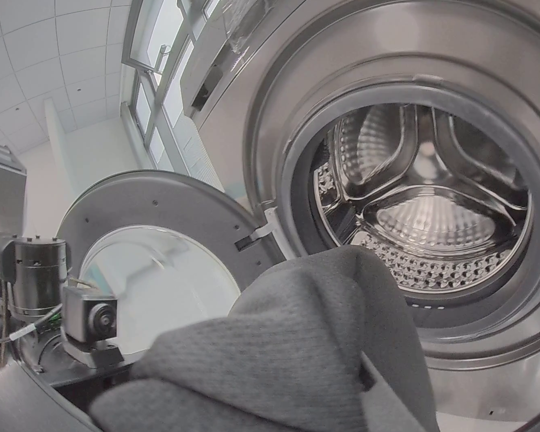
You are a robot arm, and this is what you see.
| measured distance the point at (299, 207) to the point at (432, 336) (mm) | 257 |
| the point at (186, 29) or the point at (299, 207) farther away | point at (186, 29) |
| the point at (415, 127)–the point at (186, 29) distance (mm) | 1801 |
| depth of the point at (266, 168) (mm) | 295 |
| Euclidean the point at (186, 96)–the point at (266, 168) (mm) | 213 |
